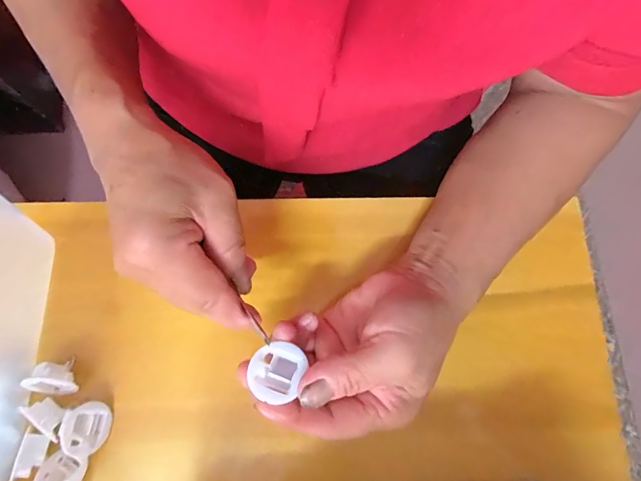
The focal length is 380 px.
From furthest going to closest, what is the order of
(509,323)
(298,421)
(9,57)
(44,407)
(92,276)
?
(9,57) > (509,323) > (92,276) > (44,407) > (298,421)

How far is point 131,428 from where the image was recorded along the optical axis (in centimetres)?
25.6

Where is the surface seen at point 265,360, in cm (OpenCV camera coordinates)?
(-3.1, 6.6, 20.8)

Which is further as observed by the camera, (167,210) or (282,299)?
(282,299)

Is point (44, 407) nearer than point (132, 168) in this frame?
No

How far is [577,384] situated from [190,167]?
0.308 meters

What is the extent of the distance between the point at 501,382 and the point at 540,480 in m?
0.062

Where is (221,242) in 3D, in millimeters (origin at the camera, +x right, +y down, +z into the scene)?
(-52, 1, 193)

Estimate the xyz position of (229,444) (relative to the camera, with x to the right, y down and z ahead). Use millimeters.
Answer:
(-64, 142, 258)

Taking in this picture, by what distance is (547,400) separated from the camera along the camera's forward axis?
0.946 ft

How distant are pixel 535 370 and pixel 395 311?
158 mm

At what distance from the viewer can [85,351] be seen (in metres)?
0.257

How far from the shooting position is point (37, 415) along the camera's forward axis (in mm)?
224

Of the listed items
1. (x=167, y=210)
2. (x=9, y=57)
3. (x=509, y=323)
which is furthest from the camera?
(x=9, y=57)

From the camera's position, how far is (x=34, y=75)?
676 millimetres

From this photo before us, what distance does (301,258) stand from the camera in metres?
0.292

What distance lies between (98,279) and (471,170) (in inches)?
11.21

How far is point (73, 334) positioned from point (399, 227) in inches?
10.04

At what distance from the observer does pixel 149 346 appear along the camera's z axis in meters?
0.273

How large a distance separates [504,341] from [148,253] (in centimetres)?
26.8

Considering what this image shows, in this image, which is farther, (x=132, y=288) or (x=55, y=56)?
(x=132, y=288)

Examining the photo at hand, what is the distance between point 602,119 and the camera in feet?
0.902

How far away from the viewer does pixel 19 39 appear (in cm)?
63.8
